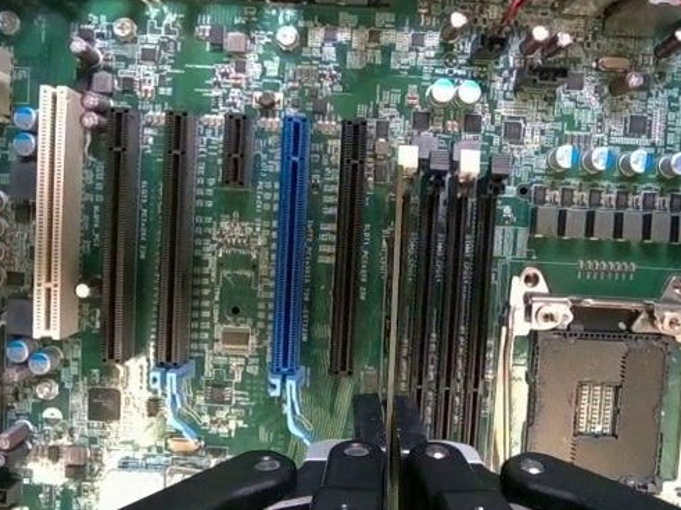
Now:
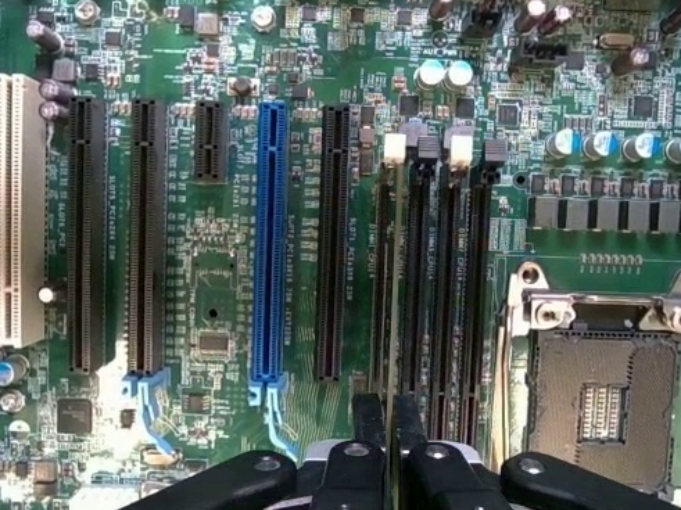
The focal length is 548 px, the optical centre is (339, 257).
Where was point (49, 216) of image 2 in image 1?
[84, 218]
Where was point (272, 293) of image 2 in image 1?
[292, 292]
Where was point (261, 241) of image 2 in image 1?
[282, 244]
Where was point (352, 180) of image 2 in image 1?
[368, 189]
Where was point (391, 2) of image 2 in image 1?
[406, 24]
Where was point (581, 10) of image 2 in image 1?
[582, 35]
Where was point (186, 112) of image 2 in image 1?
[214, 123]
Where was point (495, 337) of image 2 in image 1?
[498, 336]
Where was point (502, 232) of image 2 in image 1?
[506, 239]
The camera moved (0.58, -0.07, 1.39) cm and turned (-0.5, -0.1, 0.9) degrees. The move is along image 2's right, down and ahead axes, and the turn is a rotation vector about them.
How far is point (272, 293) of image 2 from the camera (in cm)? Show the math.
Match in image 1: (292, 292)
Lens distortion: small
Without the rotation = (292, 292) rotated by (0.5, 0.1, -0.9) degrees = (294, 288)
Disparity in x = 294 - 272 = 22 px
Pixels from centre = 294 - 339 = -45 px
Depth = (focal length · move right - pixels from centre · move ahead) / disparity = (548 · 0.58 - (-45) · 1.39) / 22 = (317.84 - (-62.55)) / 22 = 380.39 / 22 = 17.3 cm
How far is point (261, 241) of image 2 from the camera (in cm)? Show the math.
Match in image 1: (282, 244)
Lens distortion: small
Without the rotation = (282, 244) rotated by (0.5, 0.1, -0.9) degrees = (283, 240)
Disparity in x = 283 - 261 = 22 px
Pixels from centre = 283 - 339 = -56 px
Depth = (focal length · move right - pixels from centre · move ahead) / disparity = (548 · 0.58 - (-56) · 1.39) / 22 = (317.84 - (-77.84)) / 22 = 395.68 / 22 = 18.0 cm
